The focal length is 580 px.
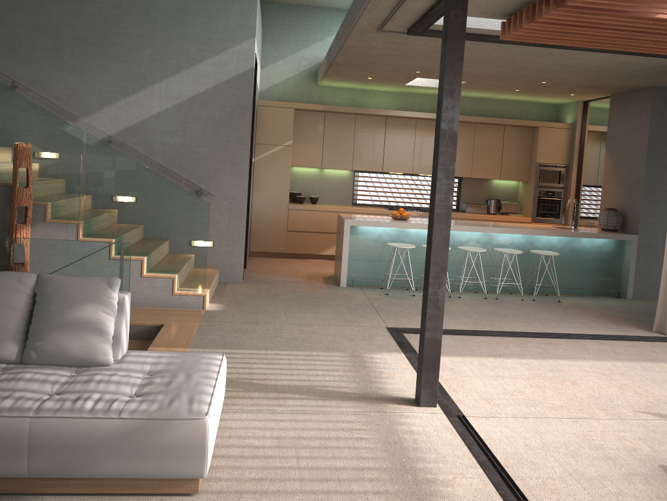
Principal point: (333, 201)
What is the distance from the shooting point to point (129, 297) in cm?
349

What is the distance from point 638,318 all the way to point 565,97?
4.03m

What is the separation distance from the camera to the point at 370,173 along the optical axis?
409 inches

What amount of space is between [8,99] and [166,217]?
76.2 inches

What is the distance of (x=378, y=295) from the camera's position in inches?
286

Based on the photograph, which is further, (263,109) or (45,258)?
(263,109)

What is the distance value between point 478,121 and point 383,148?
166cm

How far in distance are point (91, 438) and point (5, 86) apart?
444 cm

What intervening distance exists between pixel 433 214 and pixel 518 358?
2111 mm

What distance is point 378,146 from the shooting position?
9.82 metres

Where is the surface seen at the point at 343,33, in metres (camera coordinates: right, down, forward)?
(0.11, -1.83, 6.26)

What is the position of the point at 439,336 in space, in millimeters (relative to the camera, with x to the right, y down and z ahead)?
(718, 904, 3883)

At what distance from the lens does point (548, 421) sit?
3.86m

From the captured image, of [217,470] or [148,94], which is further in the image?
[148,94]

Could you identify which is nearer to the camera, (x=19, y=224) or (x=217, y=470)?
(x=217, y=470)

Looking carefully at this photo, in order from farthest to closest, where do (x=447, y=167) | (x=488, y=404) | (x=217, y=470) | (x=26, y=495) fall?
1. (x=488, y=404)
2. (x=447, y=167)
3. (x=217, y=470)
4. (x=26, y=495)

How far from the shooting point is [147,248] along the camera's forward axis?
6.01 meters

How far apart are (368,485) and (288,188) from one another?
22.5 ft

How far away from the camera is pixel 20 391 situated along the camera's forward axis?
9.18 ft

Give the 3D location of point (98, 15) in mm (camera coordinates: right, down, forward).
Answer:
(-2885, -2277, 7053)

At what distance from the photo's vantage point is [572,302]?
7.58m

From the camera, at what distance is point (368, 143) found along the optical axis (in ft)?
32.1

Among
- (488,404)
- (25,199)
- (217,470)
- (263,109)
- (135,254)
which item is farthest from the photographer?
(263,109)
